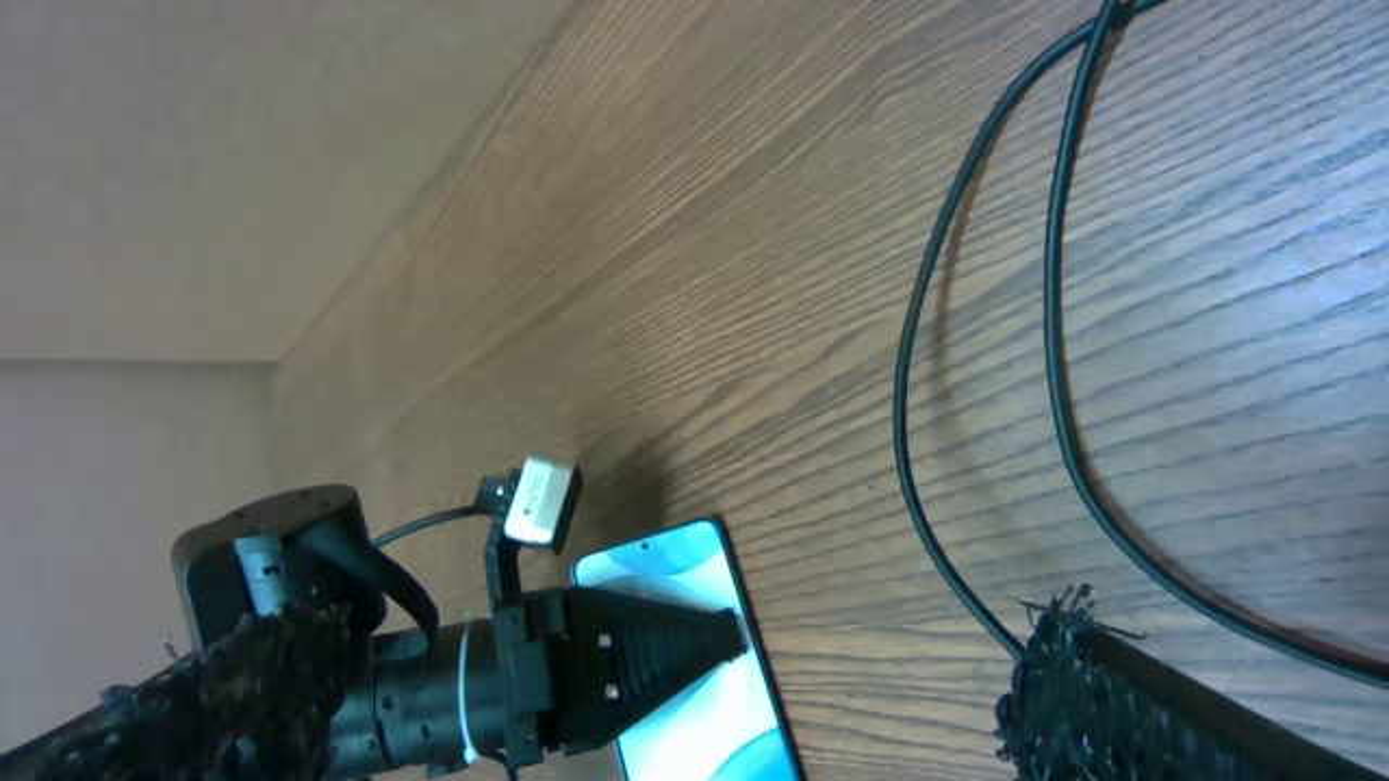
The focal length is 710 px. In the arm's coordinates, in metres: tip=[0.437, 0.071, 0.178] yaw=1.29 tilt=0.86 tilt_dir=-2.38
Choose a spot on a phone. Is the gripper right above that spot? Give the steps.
Phone: pixel (717, 736)
Going straight down, the gripper lands at: (1099, 482)
Offset right in the image: about -0.150 m
Offset up in the image: about -0.134 m
Image right, in the arm's axes = (cos(yaw), sin(yaw)) = (cos(1.29), sin(1.29)) = (0.277, 0.961)
Image up, in the arm's axes = (-sin(yaw), cos(yaw)) = (-0.961, 0.277)
Move = offset right * image right + offset up * image up = -0.150 * (0.277, 0.961) + (-0.134) * (-0.961, 0.277) = (0.087, -0.181) m
New position = tip + move = (0.437, 0.071) + (0.087, -0.181) = (0.524, -0.110) m
Length of the move = sqrt(0.087^2 + (-0.181)^2) = 0.201 m
Lined up (within 0.02 m)? 0.201 >= 0.02, so no
